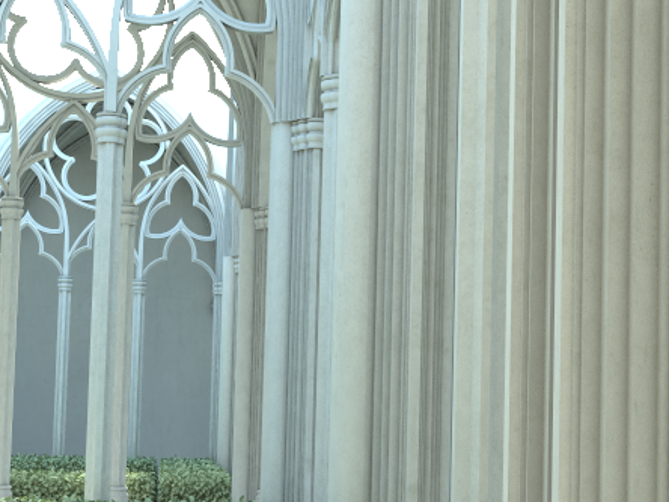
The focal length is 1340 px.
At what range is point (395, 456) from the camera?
629 centimetres

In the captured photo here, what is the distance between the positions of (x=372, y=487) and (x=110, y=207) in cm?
532

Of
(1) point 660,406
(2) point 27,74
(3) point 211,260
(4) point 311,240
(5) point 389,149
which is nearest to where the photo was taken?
(1) point 660,406

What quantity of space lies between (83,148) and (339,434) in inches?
898

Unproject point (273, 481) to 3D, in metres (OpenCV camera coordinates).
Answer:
(-0.50, 1.89, 10.90)

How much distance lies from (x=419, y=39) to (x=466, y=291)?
6.28 feet

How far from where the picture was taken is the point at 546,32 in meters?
3.24

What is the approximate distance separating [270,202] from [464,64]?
6278 millimetres

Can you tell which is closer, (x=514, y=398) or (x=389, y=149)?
(x=514, y=398)

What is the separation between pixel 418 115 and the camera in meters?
6.44

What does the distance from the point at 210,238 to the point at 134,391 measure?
3.04m

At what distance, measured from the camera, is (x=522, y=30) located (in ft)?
10.7

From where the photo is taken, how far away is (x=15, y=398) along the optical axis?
90.7 ft

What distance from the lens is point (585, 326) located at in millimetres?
2732

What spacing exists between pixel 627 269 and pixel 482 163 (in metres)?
2.31

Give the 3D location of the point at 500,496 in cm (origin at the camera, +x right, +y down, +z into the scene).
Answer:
(62, 91, 490)

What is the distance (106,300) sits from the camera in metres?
11.0

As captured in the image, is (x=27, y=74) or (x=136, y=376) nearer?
(x=27, y=74)

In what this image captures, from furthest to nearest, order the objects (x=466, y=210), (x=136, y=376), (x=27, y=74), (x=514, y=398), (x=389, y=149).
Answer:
(x=136, y=376) → (x=27, y=74) → (x=389, y=149) → (x=466, y=210) → (x=514, y=398)

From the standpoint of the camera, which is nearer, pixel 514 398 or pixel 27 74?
pixel 514 398

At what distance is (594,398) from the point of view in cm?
271

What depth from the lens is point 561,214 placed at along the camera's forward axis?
2797mm

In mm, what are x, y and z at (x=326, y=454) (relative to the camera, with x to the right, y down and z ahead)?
(-58, 1435, 9383)
